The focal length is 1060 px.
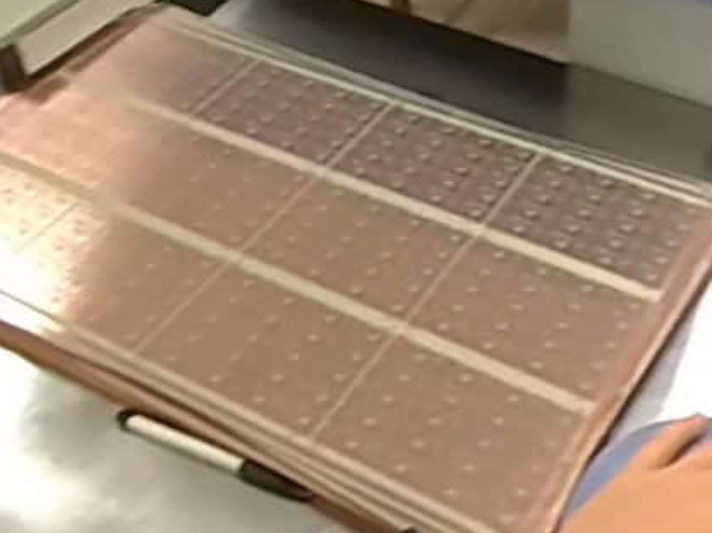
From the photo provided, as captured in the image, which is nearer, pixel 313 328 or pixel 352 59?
pixel 313 328

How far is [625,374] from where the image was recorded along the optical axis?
0.663m

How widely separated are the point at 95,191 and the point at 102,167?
23 mm

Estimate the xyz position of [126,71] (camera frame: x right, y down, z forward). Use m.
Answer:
(-0.203, -0.175, 0.968)

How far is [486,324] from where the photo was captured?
0.710m

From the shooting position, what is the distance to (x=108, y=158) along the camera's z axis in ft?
2.871

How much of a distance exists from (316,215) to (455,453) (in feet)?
0.784

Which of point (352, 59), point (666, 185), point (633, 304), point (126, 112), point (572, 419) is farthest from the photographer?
point (352, 59)

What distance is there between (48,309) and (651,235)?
429 mm

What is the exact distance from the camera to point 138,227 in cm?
81.8

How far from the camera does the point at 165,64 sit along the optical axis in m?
0.961

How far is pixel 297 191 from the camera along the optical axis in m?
0.824

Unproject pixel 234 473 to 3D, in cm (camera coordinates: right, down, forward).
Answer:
(-7.3, 12.7, 67.6)

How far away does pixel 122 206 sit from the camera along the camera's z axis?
0.837m

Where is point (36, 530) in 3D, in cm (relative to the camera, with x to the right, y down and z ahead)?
(-18.6, 15.5, 66.4)

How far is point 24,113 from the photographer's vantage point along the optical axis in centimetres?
91.6

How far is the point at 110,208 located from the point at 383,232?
21.7cm

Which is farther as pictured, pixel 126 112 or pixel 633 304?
pixel 126 112

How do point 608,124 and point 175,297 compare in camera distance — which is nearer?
point 175,297

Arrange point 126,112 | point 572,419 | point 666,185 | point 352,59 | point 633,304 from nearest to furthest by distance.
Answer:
point 572,419, point 633,304, point 666,185, point 126,112, point 352,59

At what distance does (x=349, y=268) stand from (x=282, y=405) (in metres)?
0.125

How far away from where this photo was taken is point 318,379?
694 millimetres

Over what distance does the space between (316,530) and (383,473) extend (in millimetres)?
51
